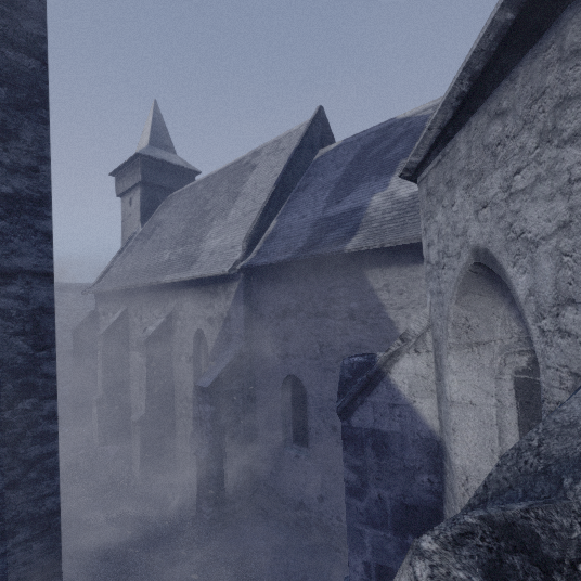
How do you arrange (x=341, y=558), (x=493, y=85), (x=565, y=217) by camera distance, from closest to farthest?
(x=565, y=217), (x=493, y=85), (x=341, y=558)

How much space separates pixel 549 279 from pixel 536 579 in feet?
4.69

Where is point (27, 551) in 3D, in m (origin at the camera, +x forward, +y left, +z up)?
(3.16, 2.53, -2.51)

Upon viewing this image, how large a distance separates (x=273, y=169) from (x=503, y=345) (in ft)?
37.7

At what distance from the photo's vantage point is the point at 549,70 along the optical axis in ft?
6.19

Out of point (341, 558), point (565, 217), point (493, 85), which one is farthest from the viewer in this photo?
point (341, 558)

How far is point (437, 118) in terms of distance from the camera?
9.69 ft

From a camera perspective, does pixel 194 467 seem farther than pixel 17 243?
Yes

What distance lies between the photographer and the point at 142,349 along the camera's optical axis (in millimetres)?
12584

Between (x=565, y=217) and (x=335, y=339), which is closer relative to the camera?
(x=565, y=217)

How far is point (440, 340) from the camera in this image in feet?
11.4

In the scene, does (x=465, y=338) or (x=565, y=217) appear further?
(x=465, y=338)

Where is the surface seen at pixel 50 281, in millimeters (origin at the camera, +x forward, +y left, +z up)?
(3415, 2441, 93)

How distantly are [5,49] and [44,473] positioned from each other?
413 cm

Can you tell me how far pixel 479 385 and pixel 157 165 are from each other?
22.8 metres

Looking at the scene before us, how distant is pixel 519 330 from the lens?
2.93 metres

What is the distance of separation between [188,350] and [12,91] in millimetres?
10019

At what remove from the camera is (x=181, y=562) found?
25.3ft

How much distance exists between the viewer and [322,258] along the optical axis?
864cm

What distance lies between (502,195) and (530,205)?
303 mm

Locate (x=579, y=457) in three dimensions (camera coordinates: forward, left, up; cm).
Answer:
(126, -102, -59)

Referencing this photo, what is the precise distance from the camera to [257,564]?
7.39 m

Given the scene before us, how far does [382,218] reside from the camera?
7851 mm
